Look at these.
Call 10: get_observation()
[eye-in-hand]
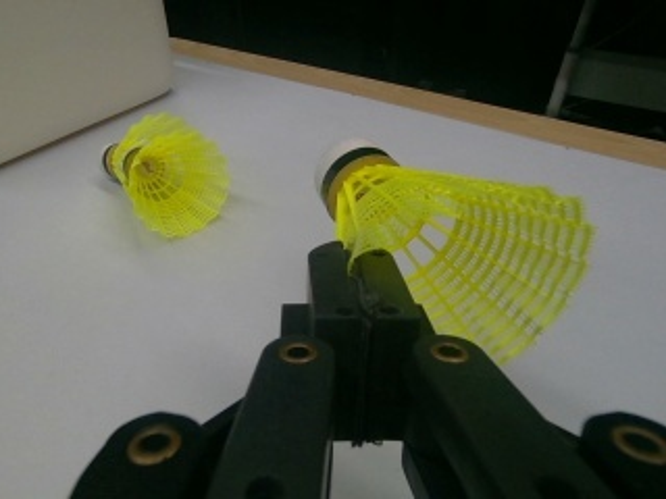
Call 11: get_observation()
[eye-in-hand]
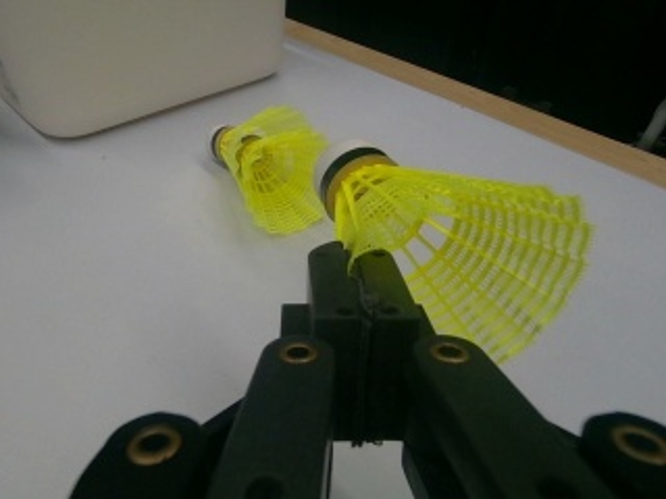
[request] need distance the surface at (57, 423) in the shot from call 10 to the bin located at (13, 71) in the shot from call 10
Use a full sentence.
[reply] In the real scene, the surface at (57, 423) in the shot from call 10 and the bin located at (13, 71) in the shot from call 10 are separated by 27.2cm, point to point.
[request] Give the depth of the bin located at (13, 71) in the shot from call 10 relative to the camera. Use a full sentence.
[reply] Seen from the camera, the bin located at (13, 71) in the shot from call 10 lies at a depth of 31.7cm.
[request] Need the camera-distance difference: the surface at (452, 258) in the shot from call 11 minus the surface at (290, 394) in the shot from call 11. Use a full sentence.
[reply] Measured from the camera, the surface at (452, 258) in the shot from call 11 sits behind the surface at (290, 394) in the shot from call 11 by 10.3cm.
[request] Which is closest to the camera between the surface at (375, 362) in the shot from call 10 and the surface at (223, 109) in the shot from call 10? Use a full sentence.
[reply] Between the surface at (375, 362) in the shot from call 10 and the surface at (223, 109) in the shot from call 10, the one closer to the camera is the surface at (375, 362) in the shot from call 10.
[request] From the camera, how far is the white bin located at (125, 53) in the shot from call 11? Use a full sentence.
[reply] The distance between the lens and the white bin located at (125, 53) in the shot from call 11 is 32.3cm.
